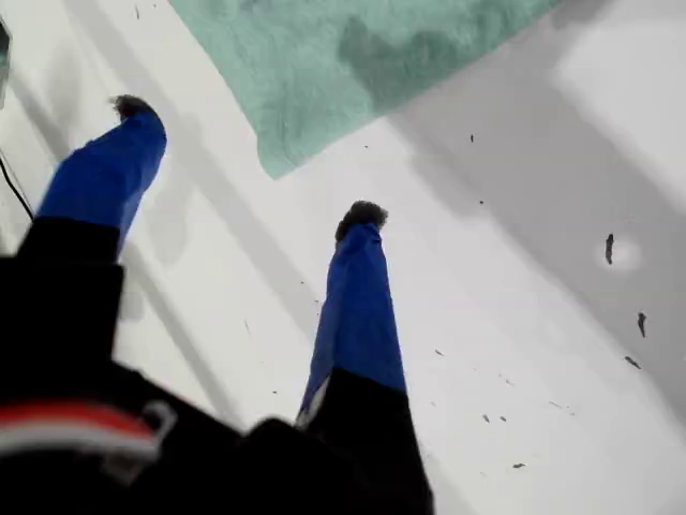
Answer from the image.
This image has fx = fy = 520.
Prompt: Camera-wise, pixel (653, 73) or pixel (637, 321), which is closer? Answer in a sentence.
Response: Between pixel (653, 73) and pixel (637, 321), the one that comes first in depth is pixel (653, 73).

Prompt: Camera-to-pixel (296, 64) range, in centimeters? Roughly is fine. Answer in a sentence.
Response: Pixel (296, 64) appears at a camera distance of 28 cm.

Prompt: I need to know which is nearer the camera, pixel (392, 193) or pixel (502, 175). Answer in a sentence.
Response: Between pixel (502, 175) and pixel (392, 193), the nearer to the camera turns out to be pixel (502, 175).

Prompt: Which one is deeper in the image, pixel (147, 298) or pixel (503, 415)? Answer in a sentence.
Response: Of pixel (503, 415) and pixel (147, 298), the more distant from the viewpoint is pixel (147, 298).

Prompt: How distant is pixel (653, 73) from pixel (637, 321), in centimeters? Roughly is fine. Answer in a sentence.
Response: The distance of pixel (637, 321) from pixel (653, 73) is about 9 cm.

